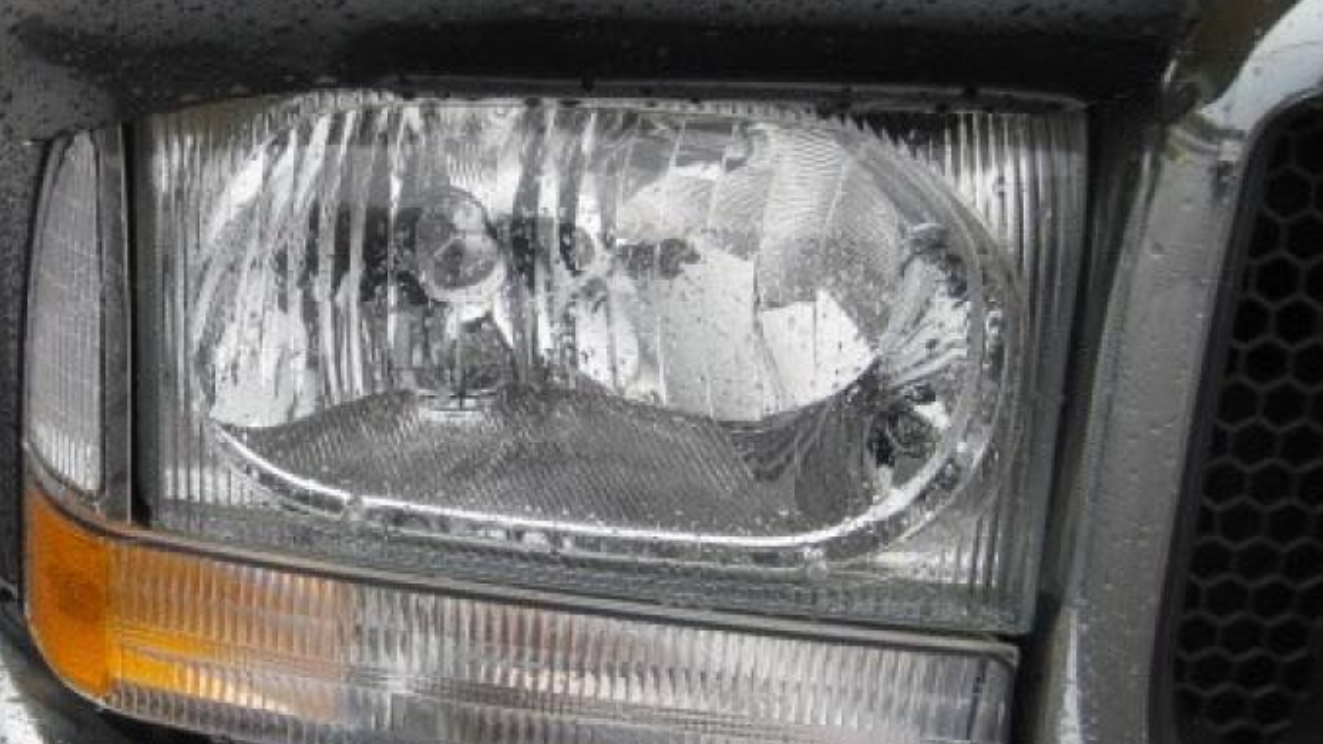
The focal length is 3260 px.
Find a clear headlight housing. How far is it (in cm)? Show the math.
Pixel: (582, 445)
Edge pixels: (28, 437), (1048, 445)
Apparent span = √((1048 − 28)² + (445 − 437)²) = 1020 px
Actual span ≈ 40.9 cm
Distance from the camera = focal length × actual span / apparent span = 3260 × 40.9 / 1020 = 130.7 cm
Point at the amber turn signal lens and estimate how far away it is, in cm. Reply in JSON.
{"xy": [523, 684], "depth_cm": 131.7}
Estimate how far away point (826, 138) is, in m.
1.270
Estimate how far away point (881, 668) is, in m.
1.289
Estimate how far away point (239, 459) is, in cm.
135.1
